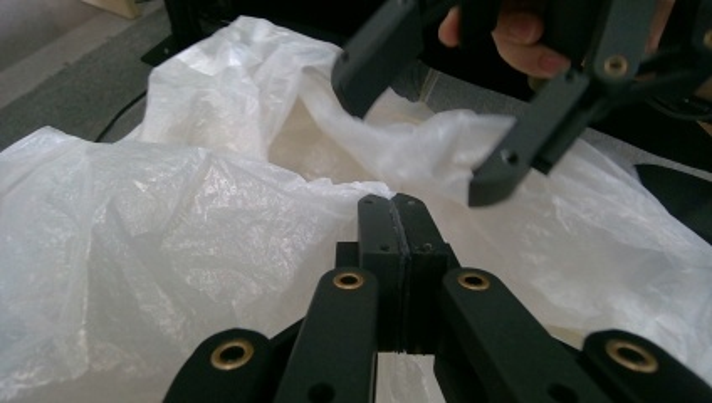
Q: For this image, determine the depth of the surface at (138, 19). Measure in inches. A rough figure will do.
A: ~67 in
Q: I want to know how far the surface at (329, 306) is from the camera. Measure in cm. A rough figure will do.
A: ~7 cm
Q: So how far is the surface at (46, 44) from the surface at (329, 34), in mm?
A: ~1227 mm
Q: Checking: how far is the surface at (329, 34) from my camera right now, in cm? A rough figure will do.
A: ~140 cm
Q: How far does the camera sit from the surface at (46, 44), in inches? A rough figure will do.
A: ~61 in
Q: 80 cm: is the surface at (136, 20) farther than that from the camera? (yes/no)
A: yes
